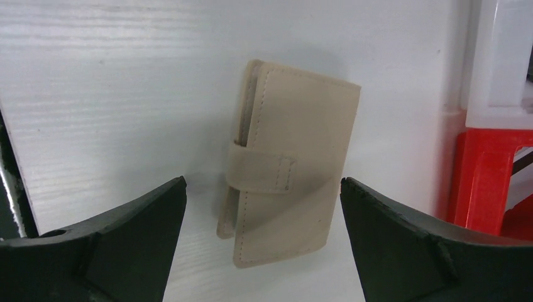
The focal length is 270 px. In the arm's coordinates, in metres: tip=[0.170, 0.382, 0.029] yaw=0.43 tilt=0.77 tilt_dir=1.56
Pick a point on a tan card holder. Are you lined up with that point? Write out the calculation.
Tan card holder: at (286, 164)
Spot straight below the gripper: (262, 182)
Offset right in the picture ~ 0.009 m
Offset up in the picture ~ 0.012 m
Picture right, in the arm's axes = (cos(yaw), sin(yaw)) = (cos(0.43), sin(0.43)) = (0.909, 0.417)
Picture up, in the arm's axes = (-sin(yaw), cos(yaw)) = (-0.417, 0.909)
Move = offset right * picture right + offset up * picture up = 0.009 * (0.909, 0.417) + 0.012 * (-0.417, 0.909) = (0.003, 0.015) m
Goal = tip + move = (0.170, 0.382) + (0.003, 0.015) = (0.173, 0.397) m
Distance to move = sqrt(0.003**2 + 0.015**2) = 0.015 m
Lined up (within 0.02 m)? 0.015 < 0.02, so yes
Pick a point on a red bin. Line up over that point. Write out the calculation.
Red bin: at (484, 182)
Spot straight below the gripper: (262, 182)
Offset right in the picture ~ 0.166 m
Offset up in the picture ~ -0.015 m
Picture right, in the arm's axes = (cos(yaw), sin(yaw)) = (cos(0.43), sin(0.43)) = (0.909, 0.417)
Picture up, in the arm's axes = (-sin(yaw), cos(yaw)) = (-0.417, 0.909)
Move = offset right * picture right + offset up * picture up = 0.166 * (0.909, 0.417) + (-0.015) * (-0.417, 0.909) = (0.157, 0.056) m
Goal = tip + move = (0.170, 0.382) + (0.157, 0.056) = (0.327, 0.438) m
Distance to move = sqrt(0.157**2 + 0.056**2) = 0.167 m
Lined up already (within 0.02 m)? 0.167 >= 0.02, so no
